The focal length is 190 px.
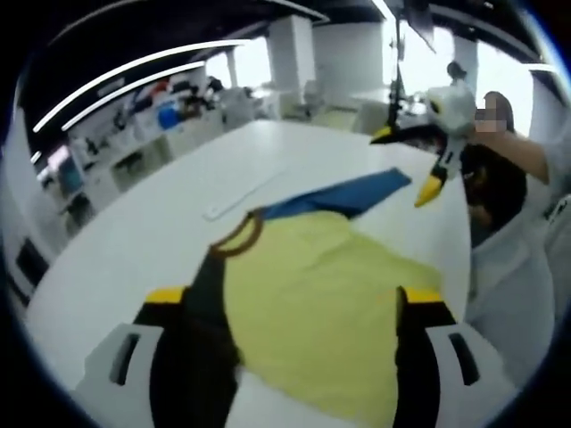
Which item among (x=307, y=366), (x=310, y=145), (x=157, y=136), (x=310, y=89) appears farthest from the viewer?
(x=310, y=89)

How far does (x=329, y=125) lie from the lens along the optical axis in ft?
10.741

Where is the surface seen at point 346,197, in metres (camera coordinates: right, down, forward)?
(0.133, -0.028, 0.453)

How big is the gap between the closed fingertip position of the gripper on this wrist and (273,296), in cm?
18.0

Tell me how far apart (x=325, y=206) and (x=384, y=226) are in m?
0.142

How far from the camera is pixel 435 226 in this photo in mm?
348

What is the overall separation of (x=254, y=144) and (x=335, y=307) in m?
0.741

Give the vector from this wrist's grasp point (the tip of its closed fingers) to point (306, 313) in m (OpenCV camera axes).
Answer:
(0.023, 0.105, 0.128)

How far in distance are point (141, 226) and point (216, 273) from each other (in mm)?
348

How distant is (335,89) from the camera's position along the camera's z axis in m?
4.224

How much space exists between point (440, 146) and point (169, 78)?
7120mm

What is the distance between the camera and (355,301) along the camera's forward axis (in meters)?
0.256

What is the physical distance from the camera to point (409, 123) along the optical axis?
261 mm

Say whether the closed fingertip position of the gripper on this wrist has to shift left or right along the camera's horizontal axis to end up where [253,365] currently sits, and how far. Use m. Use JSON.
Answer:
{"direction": "left", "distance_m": 0.050}

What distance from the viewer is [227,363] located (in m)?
0.189

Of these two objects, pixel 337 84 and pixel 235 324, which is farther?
pixel 337 84

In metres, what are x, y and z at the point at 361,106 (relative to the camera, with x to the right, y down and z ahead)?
(0.841, -1.244, 1.962)

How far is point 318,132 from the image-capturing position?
33.49 inches

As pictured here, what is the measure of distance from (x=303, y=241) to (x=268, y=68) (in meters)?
5.292

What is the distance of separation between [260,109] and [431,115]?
2.470m

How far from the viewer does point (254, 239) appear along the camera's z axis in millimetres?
376

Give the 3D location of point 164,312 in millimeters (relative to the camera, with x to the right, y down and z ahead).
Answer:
(-59, 48, 63)

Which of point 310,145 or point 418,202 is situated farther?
point 310,145

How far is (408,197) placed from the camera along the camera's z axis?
0.435 metres

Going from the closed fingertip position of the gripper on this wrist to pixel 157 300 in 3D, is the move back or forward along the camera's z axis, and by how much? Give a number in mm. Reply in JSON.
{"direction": "back", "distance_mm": 53}

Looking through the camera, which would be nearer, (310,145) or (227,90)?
(310,145)

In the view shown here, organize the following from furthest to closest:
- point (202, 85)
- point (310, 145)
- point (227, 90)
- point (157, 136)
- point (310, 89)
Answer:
point (202, 85) > point (310, 89) > point (227, 90) > point (157, 136) > point (310, 145)
